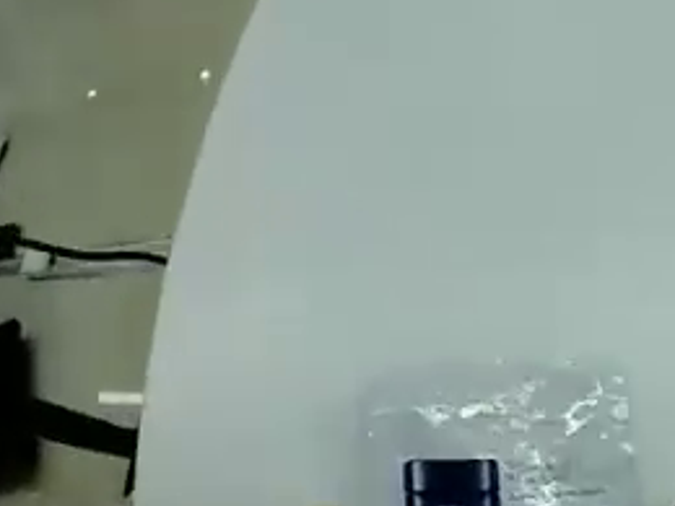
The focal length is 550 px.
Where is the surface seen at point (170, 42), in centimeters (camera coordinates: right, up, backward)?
(-51.9, 59.3, -147.3)

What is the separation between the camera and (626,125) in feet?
0.49

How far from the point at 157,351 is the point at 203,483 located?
4.2 centimetres

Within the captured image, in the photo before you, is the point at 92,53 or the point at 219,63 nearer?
the point at 219,63

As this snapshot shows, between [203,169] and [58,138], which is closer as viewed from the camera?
[203,169]

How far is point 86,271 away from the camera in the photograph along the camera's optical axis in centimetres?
118.1

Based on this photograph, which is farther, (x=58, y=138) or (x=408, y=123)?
(x=58, y=138)

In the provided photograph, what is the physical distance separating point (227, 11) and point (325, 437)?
5.098 feet

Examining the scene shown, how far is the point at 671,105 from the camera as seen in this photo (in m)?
0.15

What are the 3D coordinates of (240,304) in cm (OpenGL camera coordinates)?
(-2.9, -1.5, -15.9)

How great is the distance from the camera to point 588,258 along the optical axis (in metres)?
0.14

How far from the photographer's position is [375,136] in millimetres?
173

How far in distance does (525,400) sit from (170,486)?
101 millimetres

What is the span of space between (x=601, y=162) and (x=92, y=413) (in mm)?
1112

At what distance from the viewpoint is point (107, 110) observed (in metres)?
1.42

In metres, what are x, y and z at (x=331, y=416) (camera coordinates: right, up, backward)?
(-0.003, -0.042, -0.138)

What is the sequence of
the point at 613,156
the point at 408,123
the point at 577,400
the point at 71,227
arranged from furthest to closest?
1. the point at 71,227
2. the point at 408,123
3. the point at 613,156
4. the point at 577,400

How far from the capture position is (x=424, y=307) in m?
0.14

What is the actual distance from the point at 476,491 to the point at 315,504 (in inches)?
1.61

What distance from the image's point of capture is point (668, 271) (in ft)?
0.42

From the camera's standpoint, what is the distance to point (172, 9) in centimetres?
156.1

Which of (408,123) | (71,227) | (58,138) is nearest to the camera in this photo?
(408,123)

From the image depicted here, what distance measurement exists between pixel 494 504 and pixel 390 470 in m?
0.03
